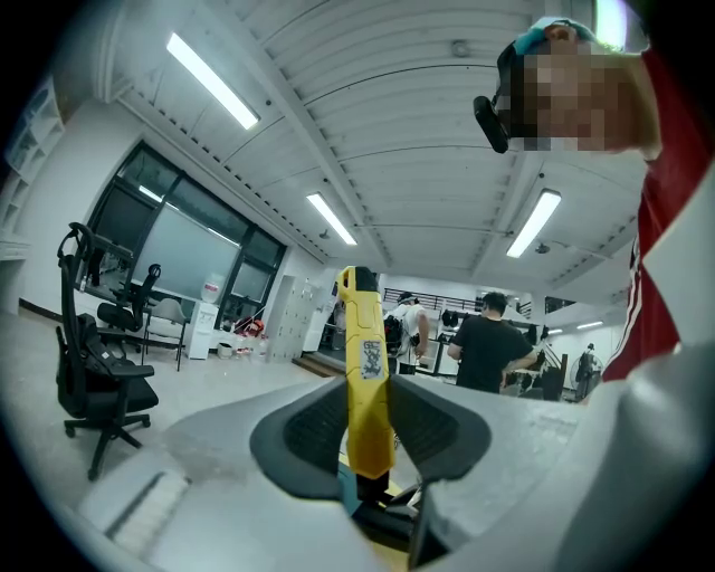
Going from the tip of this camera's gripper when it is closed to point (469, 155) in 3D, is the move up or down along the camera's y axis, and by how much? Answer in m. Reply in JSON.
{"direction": "up", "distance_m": 1.291}

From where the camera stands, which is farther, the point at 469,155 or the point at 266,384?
the point at 266,384

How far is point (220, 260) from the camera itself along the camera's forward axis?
2.480 m

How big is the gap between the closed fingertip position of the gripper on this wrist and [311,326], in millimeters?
3980

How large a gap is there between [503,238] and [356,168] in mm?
2227

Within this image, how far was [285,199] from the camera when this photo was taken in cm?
250.8

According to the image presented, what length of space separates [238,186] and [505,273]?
16.947 feet

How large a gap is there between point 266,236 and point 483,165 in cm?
381.5

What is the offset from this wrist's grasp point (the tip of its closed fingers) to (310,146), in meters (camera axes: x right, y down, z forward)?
(-0.500, -1.441, 1.201)

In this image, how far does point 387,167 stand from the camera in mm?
1576

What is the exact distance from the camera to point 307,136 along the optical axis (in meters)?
1.198

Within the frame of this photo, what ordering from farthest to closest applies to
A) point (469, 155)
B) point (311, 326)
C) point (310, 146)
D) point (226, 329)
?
point (311, 326) → point (226, 329) → point (310, 146) → point (469, 155)

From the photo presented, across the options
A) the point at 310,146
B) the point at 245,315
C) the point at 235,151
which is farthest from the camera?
the point at 245,315

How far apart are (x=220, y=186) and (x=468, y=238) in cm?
396.4

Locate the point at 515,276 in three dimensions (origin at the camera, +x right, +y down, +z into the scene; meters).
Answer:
(3.188, -0.282, 2.770)

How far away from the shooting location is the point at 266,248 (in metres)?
3.328

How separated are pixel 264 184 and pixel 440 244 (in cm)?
306.6

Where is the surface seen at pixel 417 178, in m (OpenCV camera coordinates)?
(0.619, -1.234, 1.613)

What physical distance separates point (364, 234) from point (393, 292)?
4133 millimetres

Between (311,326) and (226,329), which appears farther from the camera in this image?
(311,326)

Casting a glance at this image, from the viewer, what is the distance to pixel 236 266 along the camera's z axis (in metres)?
2.747

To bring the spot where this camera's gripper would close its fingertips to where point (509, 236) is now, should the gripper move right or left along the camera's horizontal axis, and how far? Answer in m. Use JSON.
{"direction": "right", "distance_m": 1.921}

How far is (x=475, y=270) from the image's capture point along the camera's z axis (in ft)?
9.304

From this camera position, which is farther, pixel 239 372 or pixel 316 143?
pixel 239 372

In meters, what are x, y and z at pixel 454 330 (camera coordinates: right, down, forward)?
(1.540, 0.663, 2.558)

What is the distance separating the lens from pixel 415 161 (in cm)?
142.1

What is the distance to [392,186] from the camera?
5.970ft
